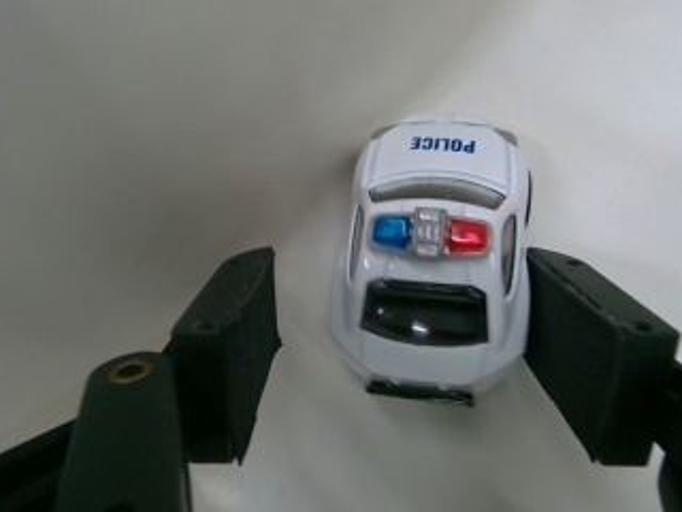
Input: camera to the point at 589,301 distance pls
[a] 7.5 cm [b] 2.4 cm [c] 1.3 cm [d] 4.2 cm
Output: [a] 7.5 cm
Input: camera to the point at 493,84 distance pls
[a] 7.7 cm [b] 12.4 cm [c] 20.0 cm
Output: [b] 12.4 cm
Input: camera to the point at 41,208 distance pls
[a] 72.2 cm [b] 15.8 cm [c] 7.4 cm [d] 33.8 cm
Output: [b] 15.8 cm
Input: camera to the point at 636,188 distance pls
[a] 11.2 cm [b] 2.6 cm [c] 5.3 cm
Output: [a] 11.2 cm
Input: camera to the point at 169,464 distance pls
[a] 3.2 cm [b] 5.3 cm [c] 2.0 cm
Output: [b] 5.3 cm
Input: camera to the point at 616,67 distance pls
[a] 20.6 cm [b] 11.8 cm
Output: [b] 11.8 cm
